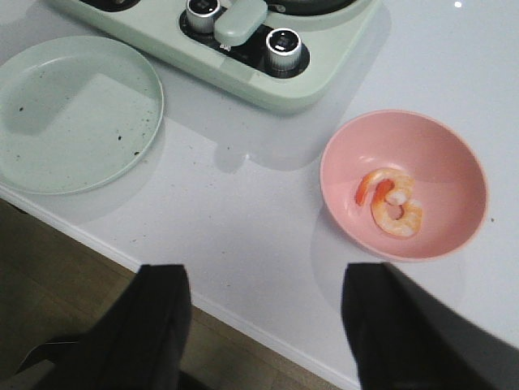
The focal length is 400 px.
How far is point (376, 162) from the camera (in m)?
0.379
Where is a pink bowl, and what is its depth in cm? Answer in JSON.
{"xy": [411, 142], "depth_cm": 36.4}
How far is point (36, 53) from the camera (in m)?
0.424
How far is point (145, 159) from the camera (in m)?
0.390
